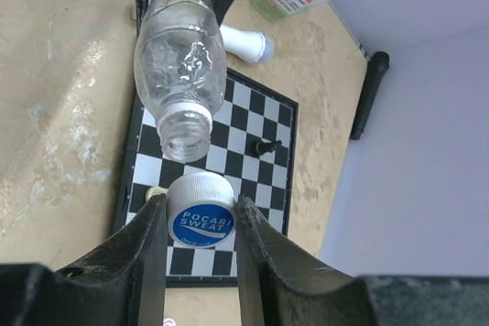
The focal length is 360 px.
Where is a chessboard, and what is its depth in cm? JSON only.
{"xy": [255, 114], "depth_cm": 56.9}
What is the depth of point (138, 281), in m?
0.077
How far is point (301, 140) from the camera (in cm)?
68.0
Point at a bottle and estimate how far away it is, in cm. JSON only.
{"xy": [179, 56], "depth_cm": 20.0}
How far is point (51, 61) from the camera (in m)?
0.392
